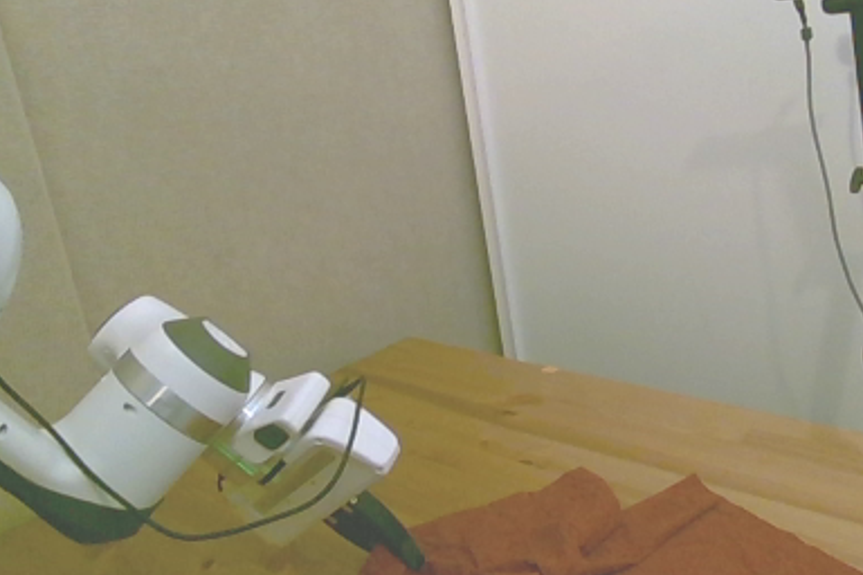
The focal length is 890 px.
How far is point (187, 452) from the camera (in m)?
0.671
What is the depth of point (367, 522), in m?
0.805
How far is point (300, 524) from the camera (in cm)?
82.3
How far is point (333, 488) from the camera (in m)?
0.779
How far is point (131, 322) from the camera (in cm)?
72.1
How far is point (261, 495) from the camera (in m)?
0.820
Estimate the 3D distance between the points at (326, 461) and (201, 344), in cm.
16.1
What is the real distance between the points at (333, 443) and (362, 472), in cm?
4.0
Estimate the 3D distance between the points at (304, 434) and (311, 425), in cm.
0.9
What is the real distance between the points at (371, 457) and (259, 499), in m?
0.157
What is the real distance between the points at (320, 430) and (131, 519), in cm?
15.1
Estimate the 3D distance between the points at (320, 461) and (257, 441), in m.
0.057
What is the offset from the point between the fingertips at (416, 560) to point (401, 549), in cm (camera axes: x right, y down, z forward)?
-1.2, -1.7, -1.9
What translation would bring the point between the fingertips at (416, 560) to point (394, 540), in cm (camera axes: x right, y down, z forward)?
-1.8, -2.6, -2.0
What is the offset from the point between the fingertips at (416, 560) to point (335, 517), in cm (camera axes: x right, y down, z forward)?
-7.1, -4.6, -2.0
